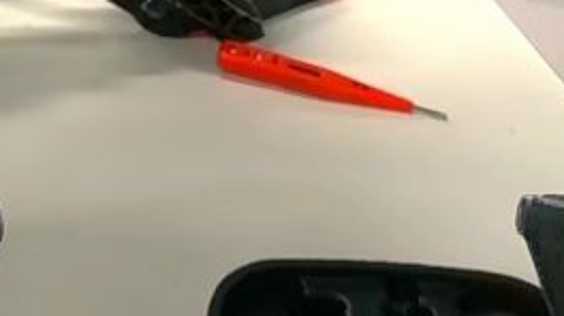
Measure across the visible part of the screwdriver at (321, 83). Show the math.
Actual size ~ 12.6 cm
Endpoints: (218, 53), (446, 120)
Size in pixels = sqrt((446 - 218)**2 + (120 - 53)**2) = 238 px
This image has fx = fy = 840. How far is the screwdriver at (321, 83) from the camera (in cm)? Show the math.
Depth = focal length * actual size / size in pixels = 840 * 12.6 / 238 = 44.5 cm
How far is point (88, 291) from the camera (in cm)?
31.1
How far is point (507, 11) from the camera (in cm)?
56.3
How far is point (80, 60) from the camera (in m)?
0.431
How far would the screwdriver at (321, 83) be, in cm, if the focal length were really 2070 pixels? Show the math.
Depth = focal length * actual size / size in pixels = 2070 * 12.6 / 238 = 109.6 cm
